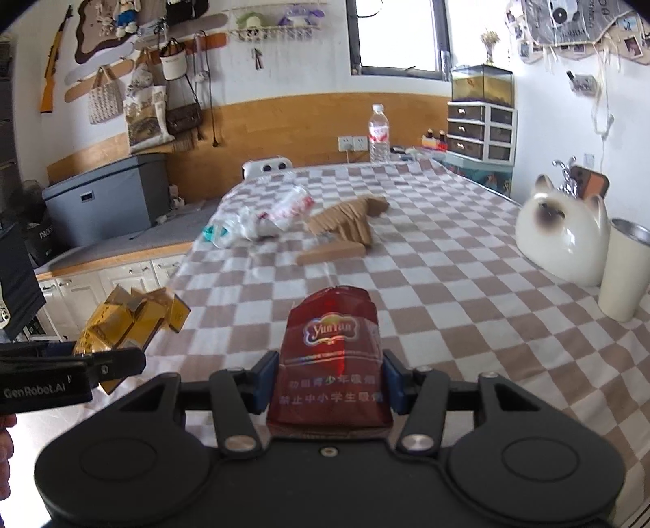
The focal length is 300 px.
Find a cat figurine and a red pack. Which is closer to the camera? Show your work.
Cat figurine: pixel (565, 240), depth ≈ 29.3 cm
Red pack: pixel (333, 362), depth ≈ 11.9 cm
Compare the depths: 11.9 < 29.3
Answer: red pack
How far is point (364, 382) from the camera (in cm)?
11.1
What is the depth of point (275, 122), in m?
1.458
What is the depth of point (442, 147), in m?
1.441
